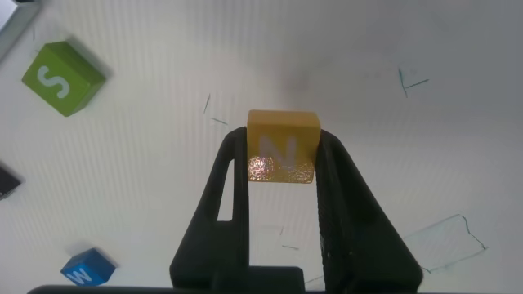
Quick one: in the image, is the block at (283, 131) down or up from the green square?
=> Down
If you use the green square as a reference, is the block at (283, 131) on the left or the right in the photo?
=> Right
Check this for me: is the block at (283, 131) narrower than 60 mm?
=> Yes
